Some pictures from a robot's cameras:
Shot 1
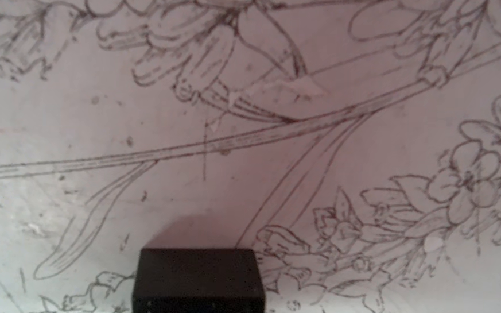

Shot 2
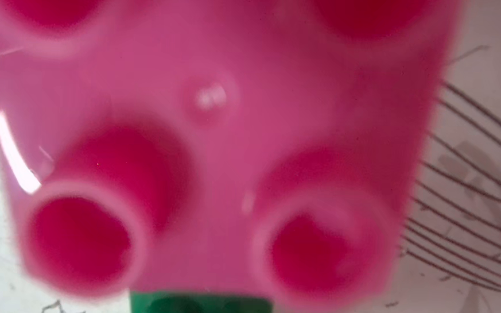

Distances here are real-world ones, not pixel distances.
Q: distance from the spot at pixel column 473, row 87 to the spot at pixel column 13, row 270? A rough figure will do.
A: Approximately 119 millimeters
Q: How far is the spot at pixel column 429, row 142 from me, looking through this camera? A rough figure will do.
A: Approximately 95 millimeters
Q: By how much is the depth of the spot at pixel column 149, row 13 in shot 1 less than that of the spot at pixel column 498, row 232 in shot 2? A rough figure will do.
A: 21 millimeters
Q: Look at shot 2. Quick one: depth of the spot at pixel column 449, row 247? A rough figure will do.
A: Approximately 106 millimeters
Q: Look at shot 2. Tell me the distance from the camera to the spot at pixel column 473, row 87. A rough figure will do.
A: Approximately 92 millimeters
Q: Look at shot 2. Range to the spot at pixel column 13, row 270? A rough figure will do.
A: Approximately 96 millimeters
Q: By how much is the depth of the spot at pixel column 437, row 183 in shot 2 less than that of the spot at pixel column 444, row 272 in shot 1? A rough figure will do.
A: 24 millimeters
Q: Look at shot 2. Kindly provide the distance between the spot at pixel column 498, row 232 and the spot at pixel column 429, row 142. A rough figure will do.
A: Approximately 32 millimeters
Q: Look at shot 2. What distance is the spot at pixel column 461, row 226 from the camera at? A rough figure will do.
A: Approximately 105 millimeters
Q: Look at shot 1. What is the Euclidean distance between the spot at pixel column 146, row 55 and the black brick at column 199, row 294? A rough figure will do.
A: Approximately 53 millimeters
